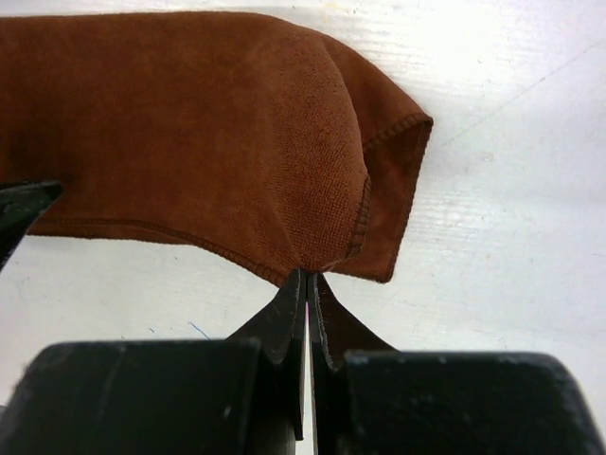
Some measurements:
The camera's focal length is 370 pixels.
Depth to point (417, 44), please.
21.2 cm
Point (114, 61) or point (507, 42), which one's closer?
point (507, 42)
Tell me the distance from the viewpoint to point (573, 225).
23.3 cm
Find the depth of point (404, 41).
21.2 cm
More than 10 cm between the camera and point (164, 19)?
yep
